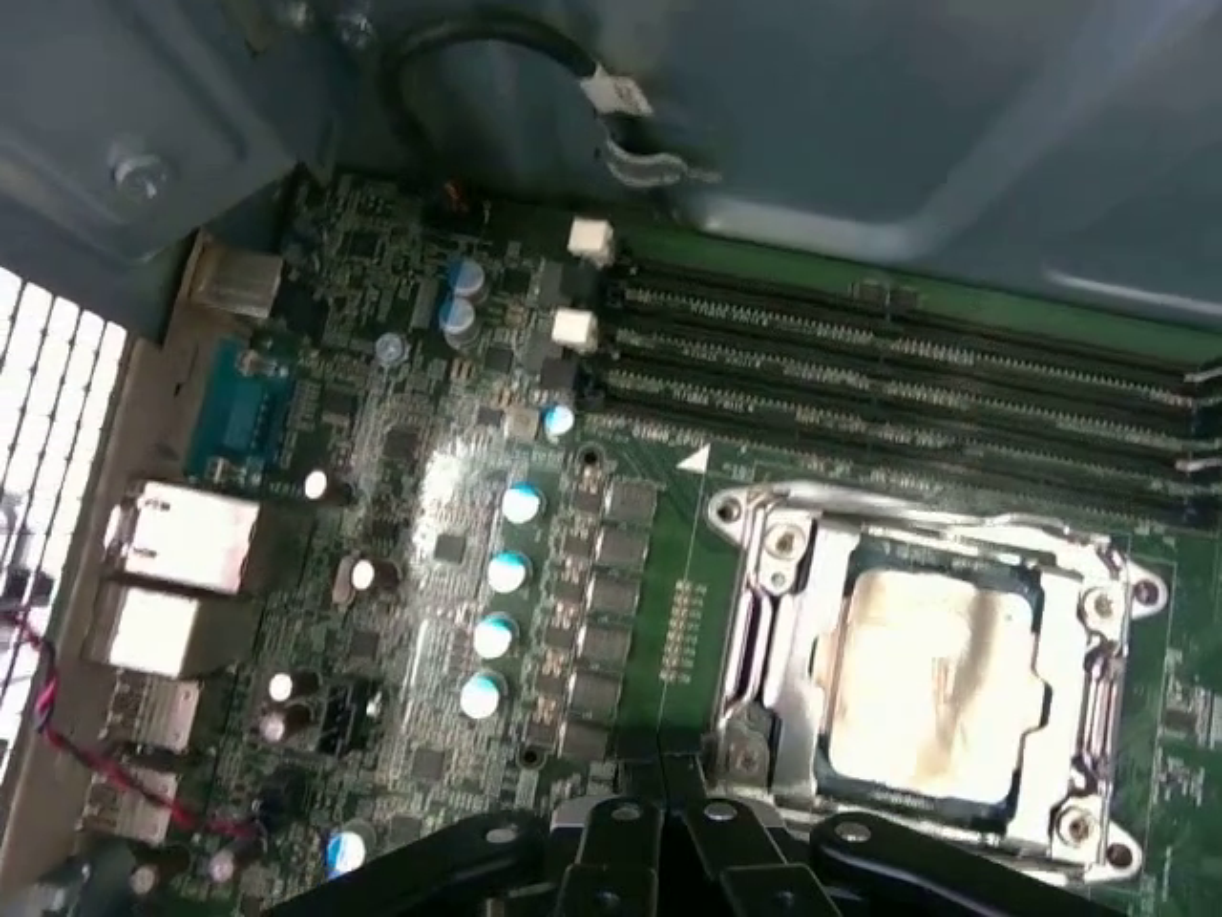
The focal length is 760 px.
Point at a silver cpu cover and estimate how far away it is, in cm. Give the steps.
Location: (927, 658)
Edge pixels: (729, 648), (1117, 709)
Size in pixels = √((1117 − 729)² + (709 − 648)²) = 393 px
Real size ≈ 8.3 cm
Depth = focal length × real size ÷ size in pixels = 760 × 8.3 ÷ 393 = 16.1 cm
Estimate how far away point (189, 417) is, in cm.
15.6
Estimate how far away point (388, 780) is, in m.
0.162
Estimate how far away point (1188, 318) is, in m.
0.171
